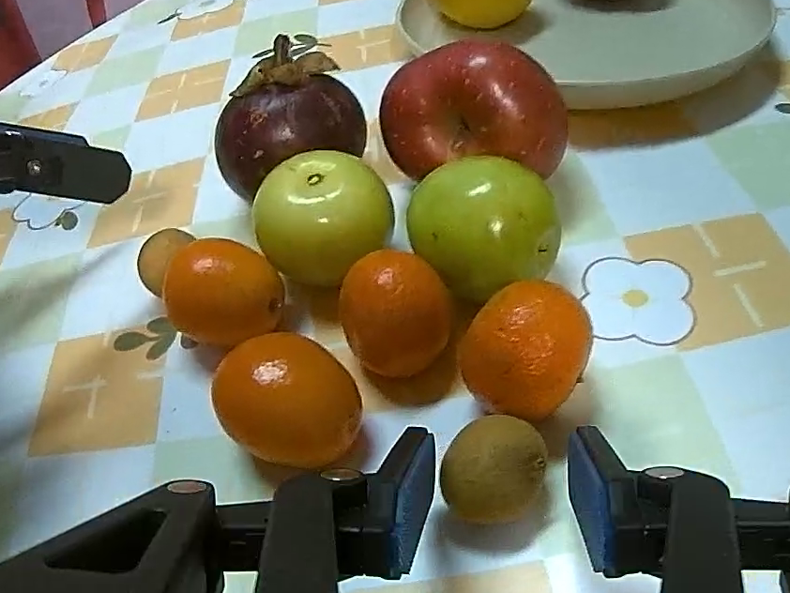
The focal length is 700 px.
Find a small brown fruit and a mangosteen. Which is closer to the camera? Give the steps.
Small brown fruit: at (493, 466), depth ~ 15.0 cm
Mangosteen: at (290, 115), depth ~ 23.9 cm
Comparison: 15.0 < 23.9
Closer to the camera: small brown fruit
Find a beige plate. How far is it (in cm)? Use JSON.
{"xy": [689, 37], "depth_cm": 33.7}
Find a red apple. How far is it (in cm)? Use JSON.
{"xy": [470, 110], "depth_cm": 22.9}
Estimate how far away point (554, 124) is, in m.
0.235
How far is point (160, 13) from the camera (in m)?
0.473
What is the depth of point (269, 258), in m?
0.221
